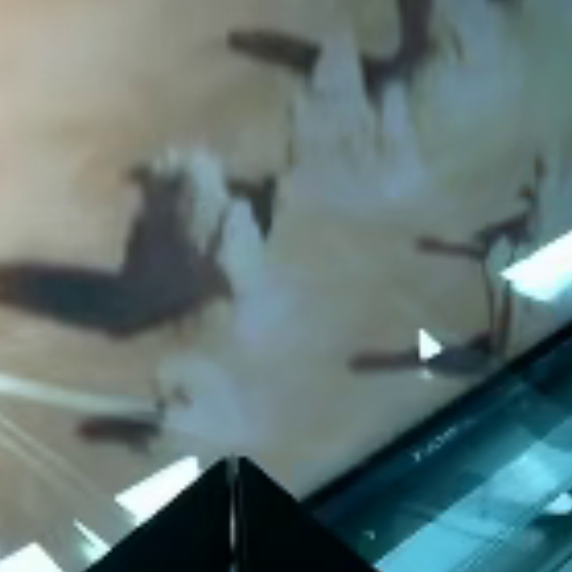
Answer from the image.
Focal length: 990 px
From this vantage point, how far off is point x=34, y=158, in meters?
Point x=34, y=158 sits about 0.252 m away.
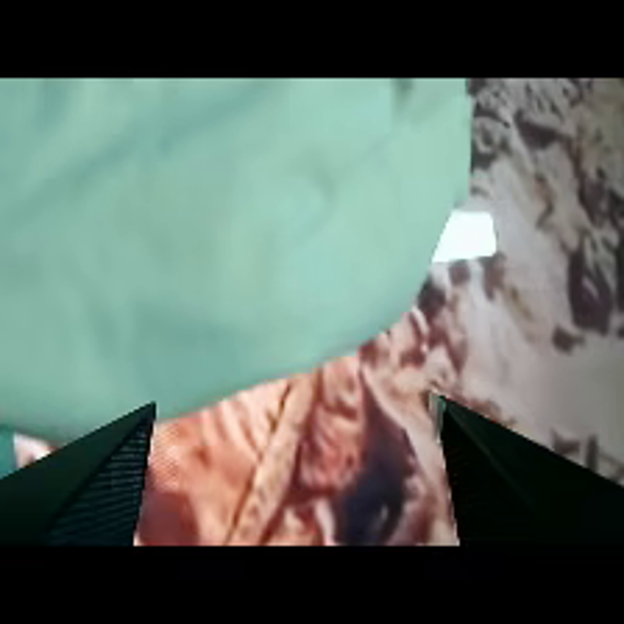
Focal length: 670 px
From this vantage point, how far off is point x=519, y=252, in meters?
Point x=519, y=252 sits about 0.324 m away.
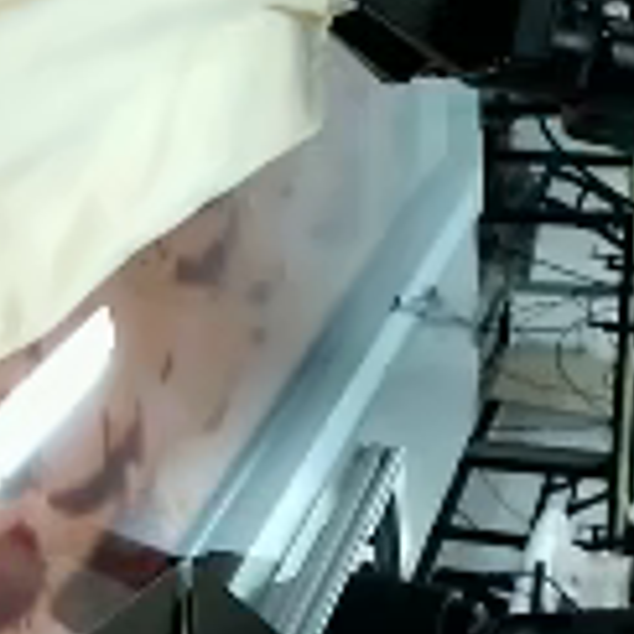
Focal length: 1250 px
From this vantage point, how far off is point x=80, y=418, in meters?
Point x=80, y=418 sits about 0.532 m away.
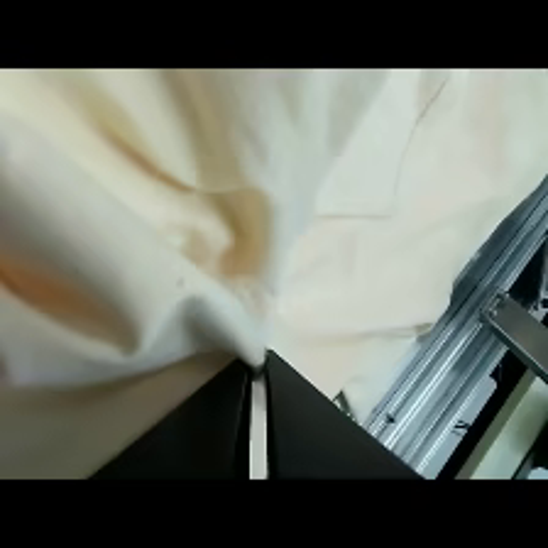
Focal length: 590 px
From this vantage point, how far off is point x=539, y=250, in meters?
Point x=539, y=250 sits about 0.576 m away.
